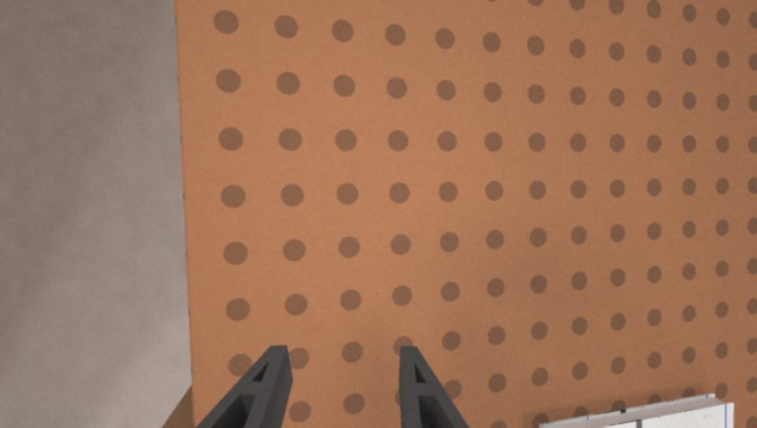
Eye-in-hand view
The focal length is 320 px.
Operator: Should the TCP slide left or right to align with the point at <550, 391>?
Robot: Right.
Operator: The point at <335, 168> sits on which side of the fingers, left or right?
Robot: Left.
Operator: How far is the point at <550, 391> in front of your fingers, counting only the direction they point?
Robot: 6.3 cm.
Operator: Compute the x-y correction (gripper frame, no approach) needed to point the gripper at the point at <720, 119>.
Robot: 24.2 cm right, 4.0 cm up.
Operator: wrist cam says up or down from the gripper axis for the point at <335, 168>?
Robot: Up.
